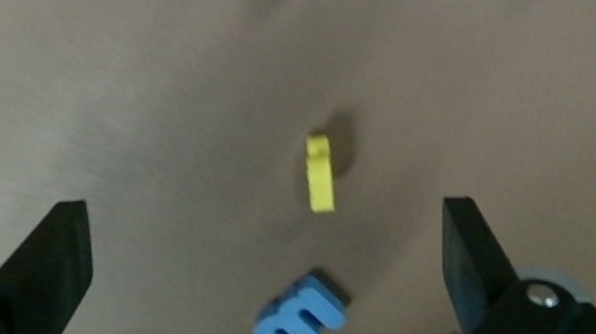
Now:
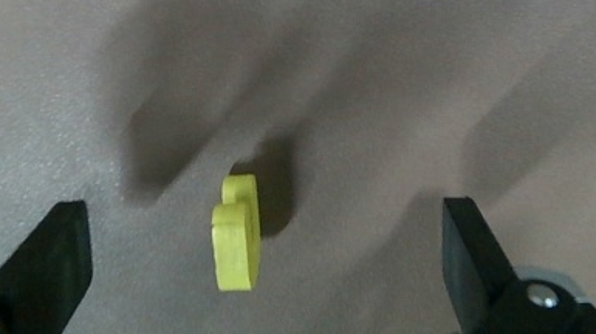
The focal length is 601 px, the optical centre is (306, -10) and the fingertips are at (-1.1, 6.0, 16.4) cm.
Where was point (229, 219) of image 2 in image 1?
[317, 164]
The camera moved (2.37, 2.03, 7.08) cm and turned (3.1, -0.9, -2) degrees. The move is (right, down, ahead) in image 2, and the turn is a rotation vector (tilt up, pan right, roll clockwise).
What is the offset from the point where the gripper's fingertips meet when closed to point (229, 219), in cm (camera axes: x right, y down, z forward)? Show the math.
Same point in image 1: (317, 164)
Lens distortion: small
Corrected for the turn = (317, 164) rotated by (-3.1, 0.9, 2) degrees = (320, 200)
Shift in x = 320 - 229 = 91 px
Pixels from centre = 320 - 306 = 14 px
Depth = (focal length × move right - pixels from centre × move ahead) / shift = (601 × 2.37 - 14 × 7.08) / 91 = (1424.37 - 99.12) / 91 = 1325.25 / 91 = 14.6 cm
Right of the camera = (x - centre x) × depth / focal length = (229 - 306) × 14.6 / 601 = -1.9 cm
Down from the camera = (y - centre y) × depth / focal length = (219 - (-10)) × 14.6 / 601 = 5.6 cm
Offset = (right, down, depth) - fingertips = (-1.9, 5.6, 14.6) - (-1.1, 6.0, 16.4) = (-0.8, -0.4, -1.8) cm
Would the fingertips close on that exact spot? yes
